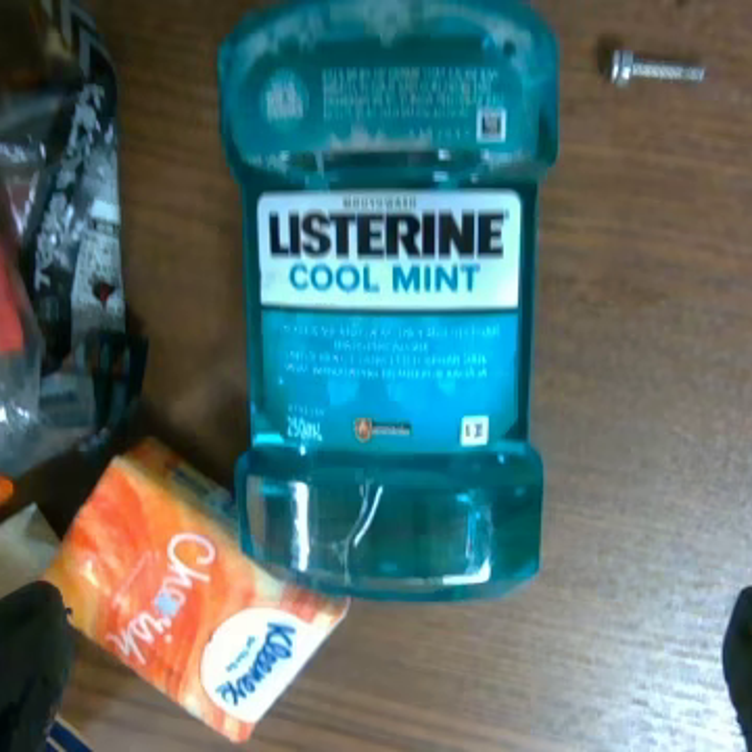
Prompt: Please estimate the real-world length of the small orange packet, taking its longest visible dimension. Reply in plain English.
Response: 7.3 cm, roughly.

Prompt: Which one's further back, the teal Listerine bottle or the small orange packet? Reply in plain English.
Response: Probably the small orange packet.

